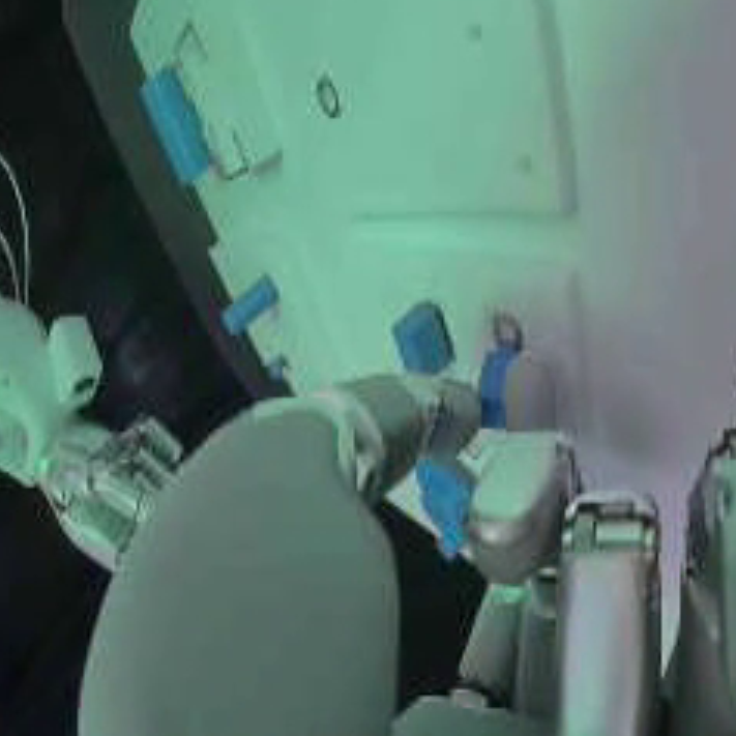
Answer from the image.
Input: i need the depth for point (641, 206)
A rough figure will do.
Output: 9 centimetres
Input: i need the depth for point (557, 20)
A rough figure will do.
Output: 9 centimetres
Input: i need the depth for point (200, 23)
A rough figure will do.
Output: 18 centimetres
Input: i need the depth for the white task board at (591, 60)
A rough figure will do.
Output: 9 centimetres
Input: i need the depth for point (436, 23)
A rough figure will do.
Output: 11 centimetres
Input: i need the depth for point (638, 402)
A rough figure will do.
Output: 12 centimetres
